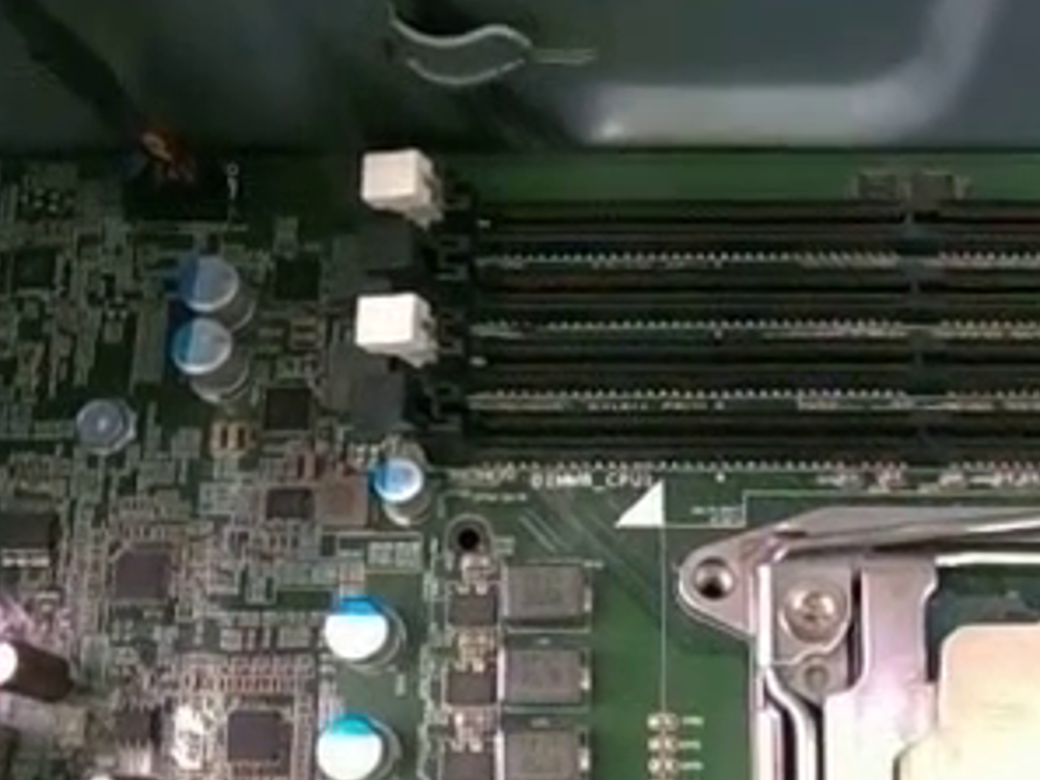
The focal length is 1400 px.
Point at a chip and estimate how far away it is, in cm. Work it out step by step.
Pixel: (548, 596)
Opposite edges: (502, 594), (590, 594)
Size in pixels = 590 - 502 = 88 px
Actual size ≈ 1.1 cm
Depth = focal length × actual size / size in pixels = 1400 × 1.1 / 88 = 17.5 cm
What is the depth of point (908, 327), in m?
0.19
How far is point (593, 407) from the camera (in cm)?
18.5
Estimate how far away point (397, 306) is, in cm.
17.1
